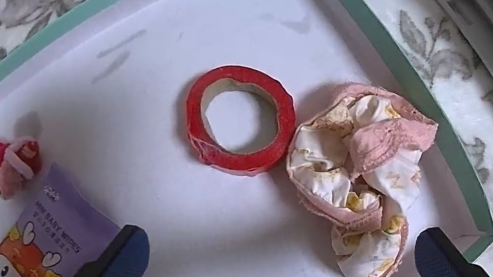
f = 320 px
Operator: Could a parallel gripper set to 3 cm close around the pink frilled scrunchie?
Robot: nope
Operator: gripper aperture needed for the red tape roll? Reply in plain English.
Robot: The red tape roll: about 5.5 cm.
Operator: Is it the pink frilled scrunchie or the red tape roll that's farther from the camera? Reply in plain English.
Robot: The red tape roll is deeper.
Operator: So how far is the red tape roll at <228, 78> from the pink frilled scrunchie at <373, 127>? Reply in plain English.
Robot: Around 7.6 cm, point to point.
Operator: What's the distance from my viewpoint to the purple baby wipes pack? Reply in plain English.
Robot: It's 13.4 cm away.
